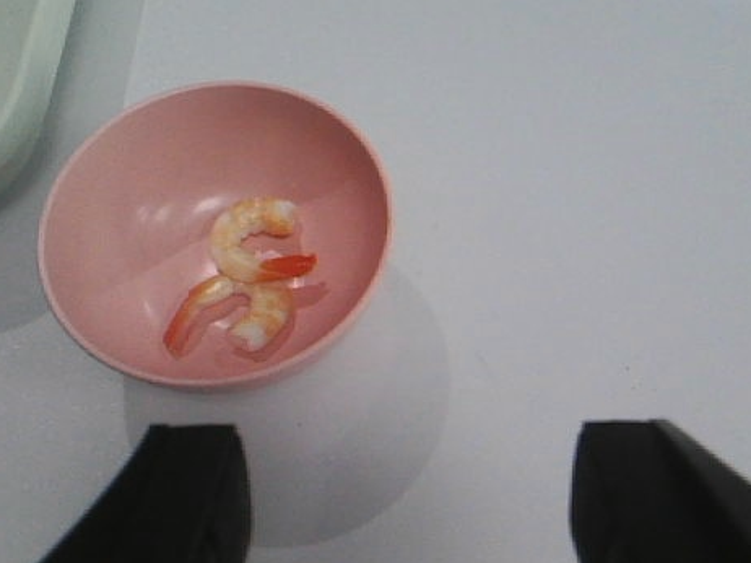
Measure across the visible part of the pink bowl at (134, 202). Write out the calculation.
Actual span ≈ 13.1 cm
Opposite edges: (39, 235), (389, 235)
Span in pixels = 389 - 39 = 350 px
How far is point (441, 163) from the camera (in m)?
0.39
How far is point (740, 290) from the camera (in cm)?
36.2
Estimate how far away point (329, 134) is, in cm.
33.7
